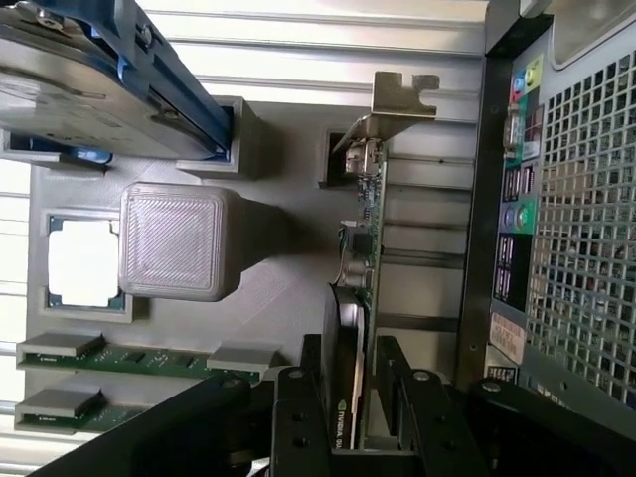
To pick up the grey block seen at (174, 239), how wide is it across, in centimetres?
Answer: About 3.0 centimetres
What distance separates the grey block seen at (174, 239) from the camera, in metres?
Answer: About 0.095 metres
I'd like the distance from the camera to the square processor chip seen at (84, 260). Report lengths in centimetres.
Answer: About 23.0 centimetres
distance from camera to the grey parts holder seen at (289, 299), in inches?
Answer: About 9.4 inches
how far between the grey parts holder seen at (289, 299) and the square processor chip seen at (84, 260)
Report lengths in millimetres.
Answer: About 123 millimetres
